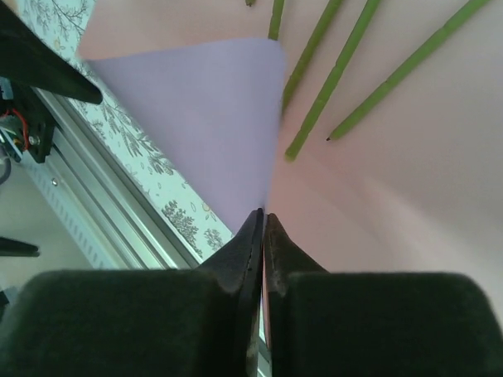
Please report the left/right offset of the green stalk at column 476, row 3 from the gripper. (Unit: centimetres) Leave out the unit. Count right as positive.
8.2
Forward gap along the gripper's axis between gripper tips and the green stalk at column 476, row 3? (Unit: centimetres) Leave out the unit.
5.0
